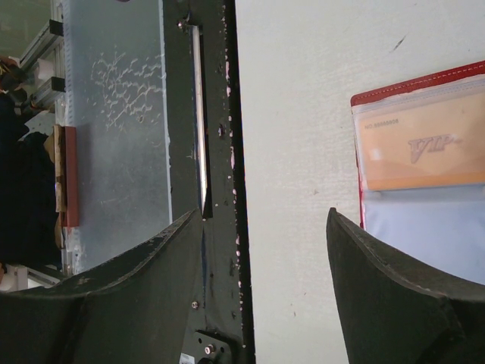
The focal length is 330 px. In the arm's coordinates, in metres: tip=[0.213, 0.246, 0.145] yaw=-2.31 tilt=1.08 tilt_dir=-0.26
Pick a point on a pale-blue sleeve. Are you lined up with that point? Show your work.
Pale-blue sleeve: at (439, 231)
Where the gripper would land, going straight down: (374, 205)
Error right in the image ~ 0.045 m
Error up in the image ~ -0.017 m
Image right, in the arm's axes = (cos(yaw), sin(yaw)) = (cos(-2.31), sin(-2.31)) = (-0.674, -0.739)
Image up, in the arm's axes = (-sin(yaw), cos(yaw)) = (0.739, -0.674)
Move = error right * image right + error up * image up = 0.045 * (-0.674, -0.739) + (-0.017) * (0.739, -0.674) = (-0.043, -0.022) m
New position = tip + move = (0.213, 0.246) + (-0.043, -0.022) = (0.170, 0.224) m
Distance to move = sqrt((-0.043)**2 + (-0.022)**2) = 0.048 m
Lined up (within 0.02 m)? 0.048 >= 0.02, so no
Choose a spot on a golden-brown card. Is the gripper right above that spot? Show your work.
Golden-brown card: at (430, 139)
Where the gripper would land, going straight down: (374, 205)
Error right in the image ~ 0.042 m
Error up in the image ~ 0.045 m
Image right, in the arm's axes = (cos(yaw), sin(yaw)) = (cos(-2.31), sin(-2.31)) = (-0.674, -0.739)
Image up, in the arm's axes = (-sin(yaw), cos(yaw)) = (0.739, -0.674)
Move = error right * image right + error up * image up = 0.042 * (-0.674, -0.739) + 0.045 * (0.739, -0.674) = (0.005, -0.061) m
New position = tip + move = (0.213, 0.246) + (0.005, -0.061) = (0.218, 0.185) m
Distance to move = sqrt(0.005**2 + (-0.061)**2) = 0.061 m
Lined up (within 0.02 m)? 0.061 >= 0.02, so no
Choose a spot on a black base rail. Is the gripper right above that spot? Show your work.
Black base rail: at (219, 114)
Where the gripper would land, going straight down: (374, 205)
Error right in the image ~ -0.183 m
Error up in the image ~ 0.094 m
Image right, in the arm's axes = (cos(yaw), sin(yaw)) = (cos(-2.31), sin(-2.31)) = (-0.674, -0.739)
Image up, in the arm's axes = (-sin(yaw), cos(yaw)) = (0.739, -0.674)
Move = error right * image right + error up * image up = -0.183 * (-0.674, -0.739) + 0.094 * (0.739, -0.674) = (0.193, 0.072) m
New position = tip + move = (0.213, 0.246) + (0.193, 0.072) = (0.406, 0.318) m
Distance to move = sqrt(0.193**2 + 0.072**2) = 0.206 m
Lined up (within 0.02 m)? 0.206 >= 0.02, so no
